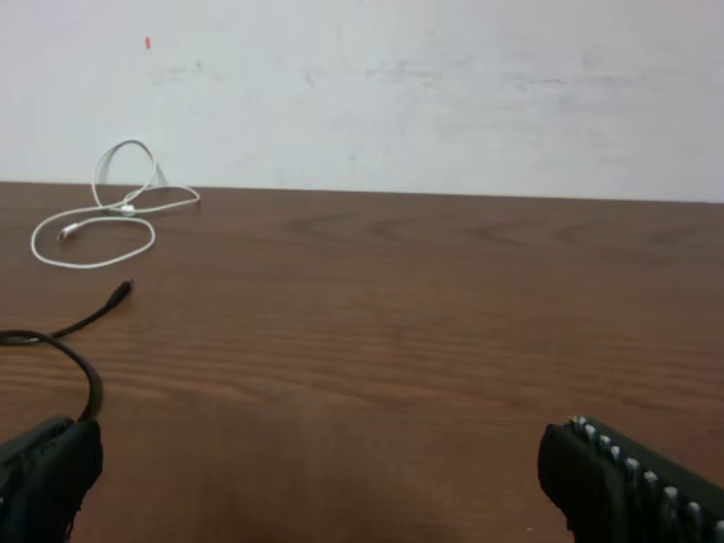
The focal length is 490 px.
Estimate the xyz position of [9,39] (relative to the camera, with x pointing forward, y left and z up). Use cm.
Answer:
(50.6, 38.7, 25.5)

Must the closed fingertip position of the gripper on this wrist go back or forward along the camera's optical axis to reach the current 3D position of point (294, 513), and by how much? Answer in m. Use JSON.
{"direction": "forward", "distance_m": 0.158}

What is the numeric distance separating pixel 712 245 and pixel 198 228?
549 mm

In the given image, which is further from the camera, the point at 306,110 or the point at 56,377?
the point at 306,110

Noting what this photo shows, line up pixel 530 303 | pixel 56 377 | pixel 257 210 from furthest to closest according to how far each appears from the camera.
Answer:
pixel 257 210 → pixel 530 303 → pixel 56 377

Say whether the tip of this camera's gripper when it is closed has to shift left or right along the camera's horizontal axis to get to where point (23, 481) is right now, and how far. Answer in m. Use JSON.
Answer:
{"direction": "left", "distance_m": 0.040}

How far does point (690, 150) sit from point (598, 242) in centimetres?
19.5

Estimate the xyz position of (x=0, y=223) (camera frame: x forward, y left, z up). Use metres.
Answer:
(0.487, 0.382, 0.050)

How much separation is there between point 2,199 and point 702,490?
0.67 metres

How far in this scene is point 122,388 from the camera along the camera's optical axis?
0.31m

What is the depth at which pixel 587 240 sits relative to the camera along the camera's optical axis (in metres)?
0.54

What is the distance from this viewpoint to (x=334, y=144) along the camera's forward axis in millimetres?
584

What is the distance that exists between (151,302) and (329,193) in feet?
0.91

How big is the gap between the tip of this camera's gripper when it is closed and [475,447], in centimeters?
22.9

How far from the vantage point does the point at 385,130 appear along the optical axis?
0.58 m

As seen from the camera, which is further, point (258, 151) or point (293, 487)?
point (258, 151)

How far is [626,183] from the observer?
24.75 inches

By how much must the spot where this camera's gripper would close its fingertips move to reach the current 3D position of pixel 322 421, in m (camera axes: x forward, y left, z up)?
(0.210, 0.017, -0.060)

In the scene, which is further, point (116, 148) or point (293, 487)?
point (116, 148)

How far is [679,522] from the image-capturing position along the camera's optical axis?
0.06m

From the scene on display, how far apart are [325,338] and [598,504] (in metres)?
0.30

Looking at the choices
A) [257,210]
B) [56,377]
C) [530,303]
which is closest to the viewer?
[56,377]

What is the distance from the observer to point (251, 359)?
13.61 inches

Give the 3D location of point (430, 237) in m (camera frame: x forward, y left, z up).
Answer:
(0.522, -0.071, 0.036)

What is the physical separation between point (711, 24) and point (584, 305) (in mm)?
358

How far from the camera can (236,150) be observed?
581mm

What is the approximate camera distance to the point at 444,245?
51.1 centimetres
